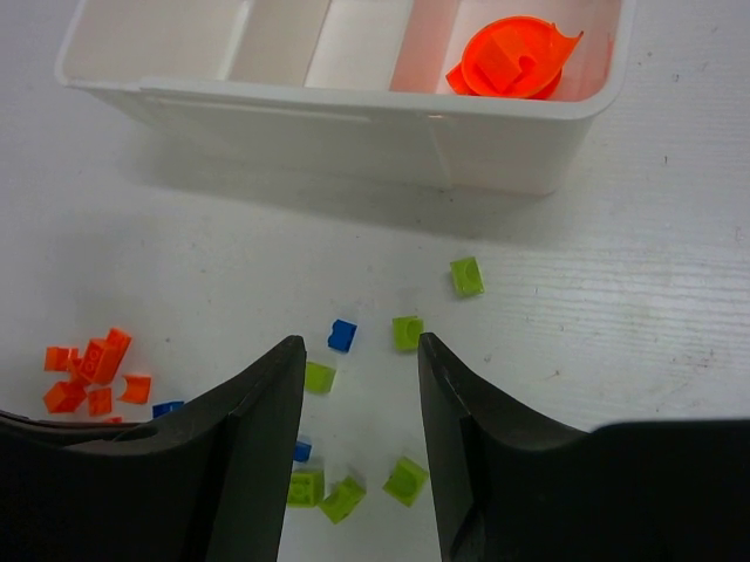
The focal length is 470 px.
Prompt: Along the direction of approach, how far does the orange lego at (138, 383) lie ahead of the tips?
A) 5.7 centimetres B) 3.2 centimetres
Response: A

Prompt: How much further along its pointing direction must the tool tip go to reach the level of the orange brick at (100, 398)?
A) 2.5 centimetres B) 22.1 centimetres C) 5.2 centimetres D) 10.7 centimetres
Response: C

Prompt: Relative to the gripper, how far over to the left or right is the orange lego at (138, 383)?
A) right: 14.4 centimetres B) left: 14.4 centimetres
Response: B

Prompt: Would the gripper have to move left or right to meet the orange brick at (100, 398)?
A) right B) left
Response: B

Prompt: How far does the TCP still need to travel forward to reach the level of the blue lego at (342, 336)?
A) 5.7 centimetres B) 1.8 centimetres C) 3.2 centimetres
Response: A

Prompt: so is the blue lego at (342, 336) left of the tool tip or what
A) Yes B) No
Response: A

